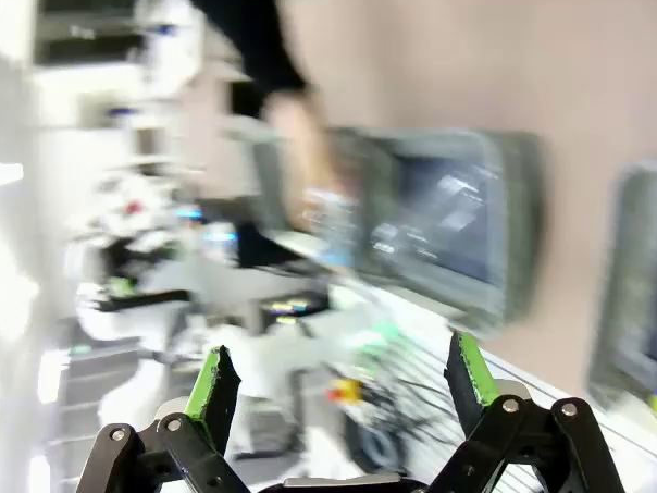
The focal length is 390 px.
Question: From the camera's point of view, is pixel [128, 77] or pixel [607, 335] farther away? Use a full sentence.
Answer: Out of pixel [607, 335] and pixel [128, 77], the one further from the camera is pixel [128, 77].

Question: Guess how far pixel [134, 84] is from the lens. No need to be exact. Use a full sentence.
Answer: The distance between the camera and pixel [134, 84] comes out to 463 cm.

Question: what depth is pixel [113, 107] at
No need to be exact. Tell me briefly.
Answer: Pixel [113, 107] is at a depth of 456 cm.

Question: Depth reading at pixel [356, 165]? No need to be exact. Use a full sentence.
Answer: The estimated depth of pixel [356, 165] from the camera is 58 cm.

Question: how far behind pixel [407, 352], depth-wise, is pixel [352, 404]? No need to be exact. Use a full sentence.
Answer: With pixel [407, 352] set to zero depth, pixel [352, 404] sits at 14 cm.

